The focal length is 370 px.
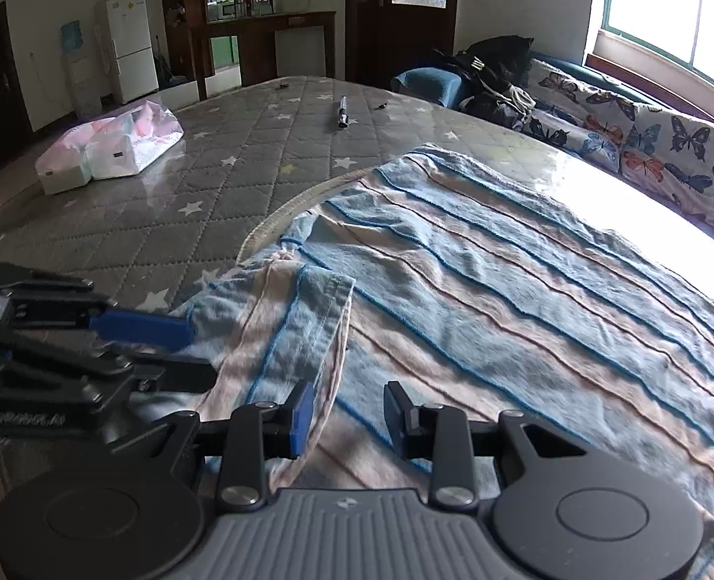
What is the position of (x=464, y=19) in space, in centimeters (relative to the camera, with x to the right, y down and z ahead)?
(64.8, -160.2, 164.3)

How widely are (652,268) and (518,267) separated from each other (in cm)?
15.9

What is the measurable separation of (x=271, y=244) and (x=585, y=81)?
6.287 ft

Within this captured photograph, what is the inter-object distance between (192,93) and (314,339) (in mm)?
3952

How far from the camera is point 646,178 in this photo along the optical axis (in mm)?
1175

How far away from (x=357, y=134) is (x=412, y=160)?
0.408 feet

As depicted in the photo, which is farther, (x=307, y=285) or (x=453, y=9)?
(x=453, y=9)

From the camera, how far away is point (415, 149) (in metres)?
0.373

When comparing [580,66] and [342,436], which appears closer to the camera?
[342,436]

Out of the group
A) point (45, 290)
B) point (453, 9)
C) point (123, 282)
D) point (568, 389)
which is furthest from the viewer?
point (453, 9)

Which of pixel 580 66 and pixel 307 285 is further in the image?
pixel 580 66

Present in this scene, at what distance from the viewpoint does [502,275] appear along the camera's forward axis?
252mm

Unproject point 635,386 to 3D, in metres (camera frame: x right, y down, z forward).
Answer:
(0.179, 0.060, 0.177)

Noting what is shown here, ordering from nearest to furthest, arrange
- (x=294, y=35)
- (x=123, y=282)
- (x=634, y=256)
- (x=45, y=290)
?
(x=45, y=290)
(x=123, y=282)
(x=634, y=256)
(x=294, y=35)

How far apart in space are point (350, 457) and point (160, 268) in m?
0.200

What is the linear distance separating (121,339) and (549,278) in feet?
0.947

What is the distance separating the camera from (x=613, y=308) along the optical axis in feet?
0.750

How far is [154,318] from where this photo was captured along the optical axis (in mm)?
172

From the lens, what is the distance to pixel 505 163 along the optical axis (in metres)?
0.395

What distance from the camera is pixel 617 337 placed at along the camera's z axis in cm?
20.7

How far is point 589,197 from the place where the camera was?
1.165 feet

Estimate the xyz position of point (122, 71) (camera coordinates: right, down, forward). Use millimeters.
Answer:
(-2634, -2525, 2936)

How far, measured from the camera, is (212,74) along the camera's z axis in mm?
3448
